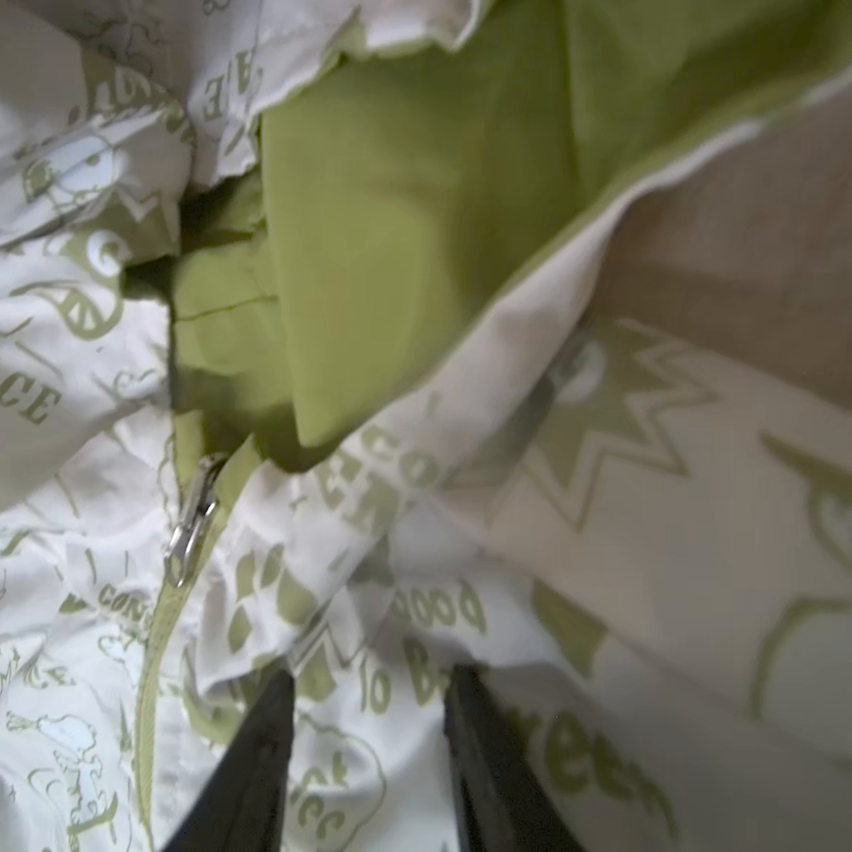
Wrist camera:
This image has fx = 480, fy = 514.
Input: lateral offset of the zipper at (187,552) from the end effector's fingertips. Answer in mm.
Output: left: 46
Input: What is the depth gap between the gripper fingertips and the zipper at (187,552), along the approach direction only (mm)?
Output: 32
